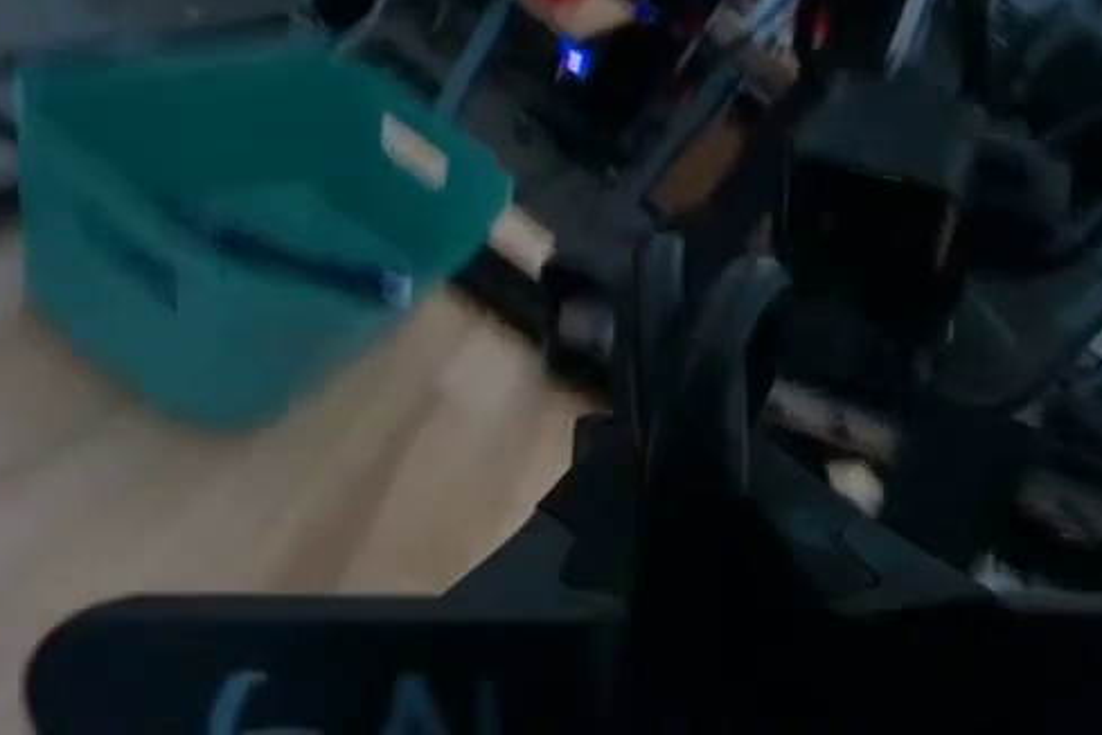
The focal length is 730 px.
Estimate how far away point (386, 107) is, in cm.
54.9
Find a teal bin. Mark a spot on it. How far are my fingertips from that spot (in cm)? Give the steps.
Where the fingertips would meet: at (685, 464), depth ≈ 11.0 cm
Teal bin: at (260, 197), depth ≈ 53.9 cm
Forward = object depth - fingertip depth = 53.9 - 11.0 = 42.9 cm
Right of the fingertips ≈ -27.6 cm
Down from the fingertips ≈ -12.2 cm
Total distance = sqrt(forward^2 + right^2 + down^2) = sqrt(42.9^2 + (-27.6)^2 + (-12.2)^2) = 52.5 cm
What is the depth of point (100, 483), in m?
0.346
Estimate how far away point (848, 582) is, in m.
0.062
